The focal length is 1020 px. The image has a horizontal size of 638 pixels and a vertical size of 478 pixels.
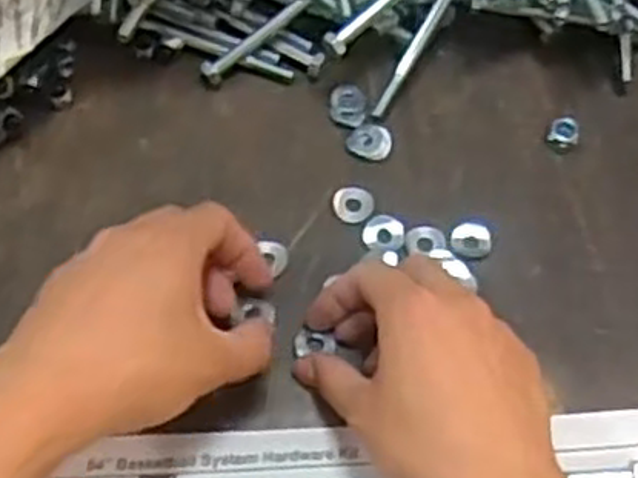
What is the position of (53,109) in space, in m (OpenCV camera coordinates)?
(-0.137, -0.066, 0.531)

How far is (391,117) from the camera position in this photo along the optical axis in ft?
1.754

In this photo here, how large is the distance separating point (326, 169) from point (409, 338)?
14.5cm

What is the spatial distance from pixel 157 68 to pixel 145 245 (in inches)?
6.77

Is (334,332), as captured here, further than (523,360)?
Yes

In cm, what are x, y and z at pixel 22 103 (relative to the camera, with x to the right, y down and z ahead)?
(-15.1, -6.9, 52.4)

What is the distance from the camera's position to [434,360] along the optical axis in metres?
0.390

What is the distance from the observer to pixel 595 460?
1.430ft

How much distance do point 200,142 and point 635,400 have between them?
0.249 meters

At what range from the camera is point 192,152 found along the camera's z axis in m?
0.522

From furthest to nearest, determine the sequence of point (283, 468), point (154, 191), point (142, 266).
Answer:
1. point (154, 191)
2. point (283, 468)
3. point (142, 266)

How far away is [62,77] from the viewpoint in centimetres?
53.9

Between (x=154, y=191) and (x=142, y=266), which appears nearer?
(x=142, y=266)

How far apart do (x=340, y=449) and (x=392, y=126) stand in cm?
17.6

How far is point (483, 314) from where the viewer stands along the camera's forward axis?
40.8cm

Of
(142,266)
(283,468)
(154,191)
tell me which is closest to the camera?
(142,266)

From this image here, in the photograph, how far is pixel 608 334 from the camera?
478 millimetres

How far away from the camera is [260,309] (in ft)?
1.503

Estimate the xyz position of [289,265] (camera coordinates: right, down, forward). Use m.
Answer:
(-0.014, 0.013, 0.491)

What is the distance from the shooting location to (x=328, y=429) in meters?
0.447

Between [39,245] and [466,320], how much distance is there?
0.720ft

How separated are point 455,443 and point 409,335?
0.048 metres
